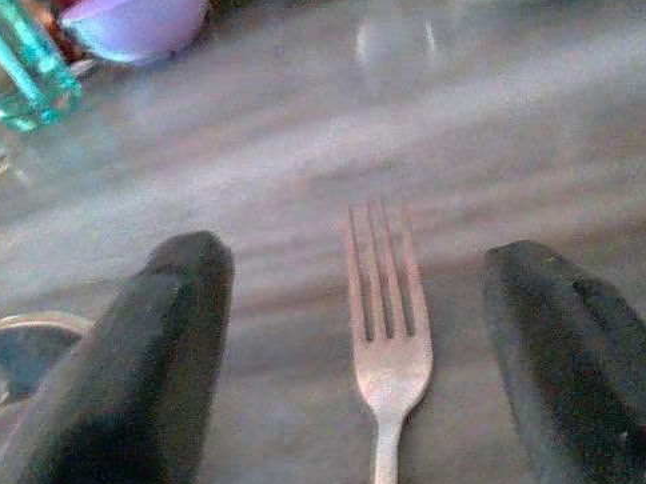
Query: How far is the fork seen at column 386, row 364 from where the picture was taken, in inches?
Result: Close to 5.8 inches.
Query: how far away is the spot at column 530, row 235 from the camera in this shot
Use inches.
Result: 6.6 inches, roughly.
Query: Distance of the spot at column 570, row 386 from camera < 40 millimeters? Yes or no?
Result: No
